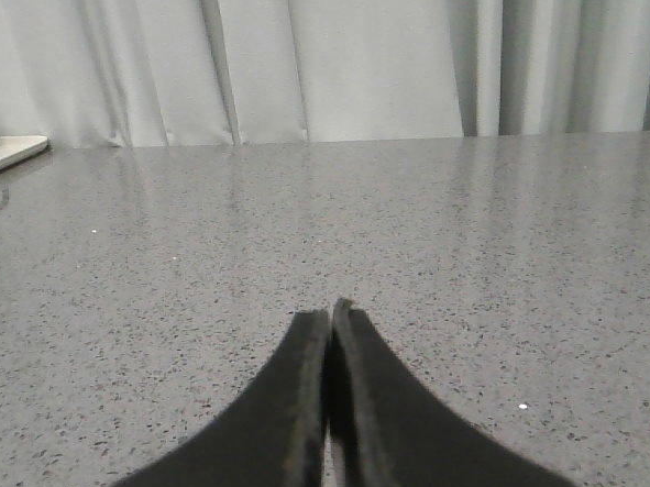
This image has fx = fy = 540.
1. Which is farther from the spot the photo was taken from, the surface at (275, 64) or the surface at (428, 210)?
The surface at (275, 64).
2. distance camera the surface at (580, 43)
0.652 metres.
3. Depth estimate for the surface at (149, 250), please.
0.400 metres.
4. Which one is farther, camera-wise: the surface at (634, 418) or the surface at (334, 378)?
The surface at (634, 418).
